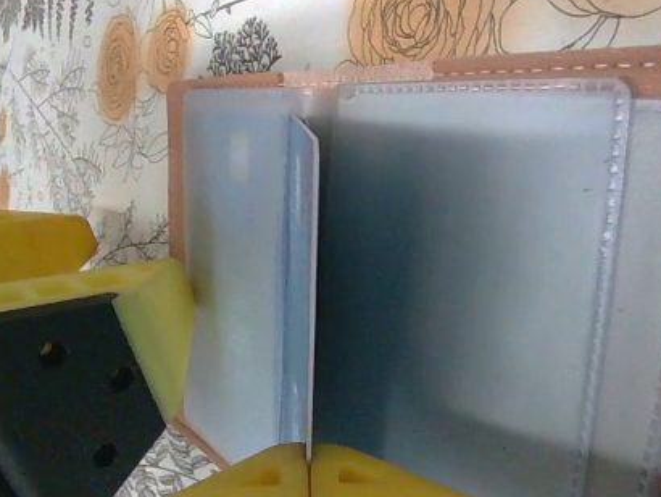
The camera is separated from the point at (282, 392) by 0.139 metres.
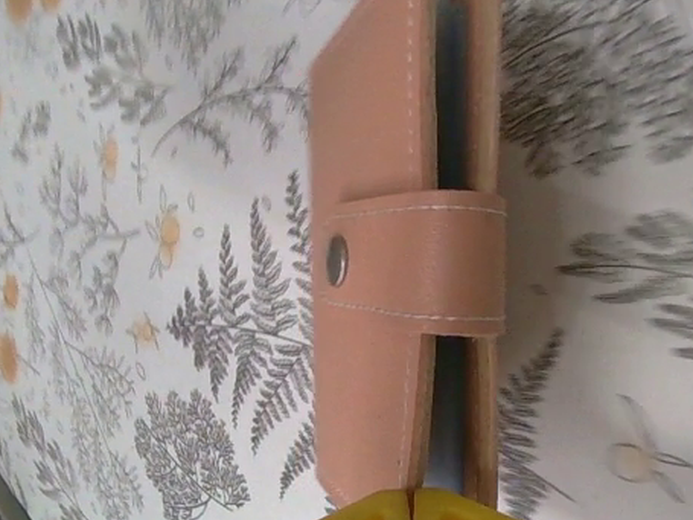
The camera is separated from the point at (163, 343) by 0.239 metres.
